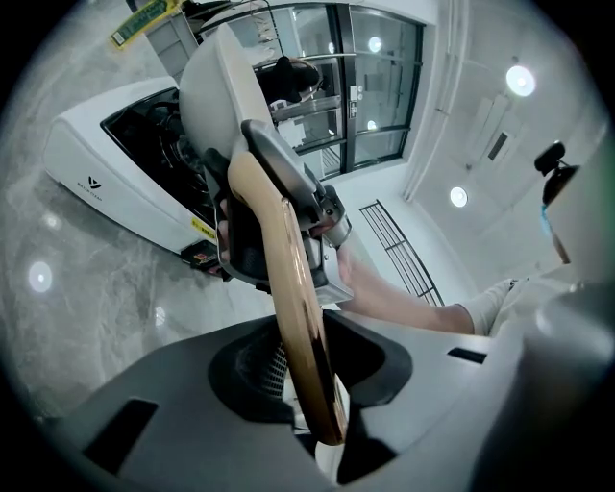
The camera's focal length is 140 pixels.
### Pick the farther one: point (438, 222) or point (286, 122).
Point (438, 222) sits farther back.

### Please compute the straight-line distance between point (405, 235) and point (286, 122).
Roughly 414 cm.

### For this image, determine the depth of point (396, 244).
Roughly 375 cm from the viewpoint.

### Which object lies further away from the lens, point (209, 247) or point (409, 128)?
Point (409, 128) is farther.

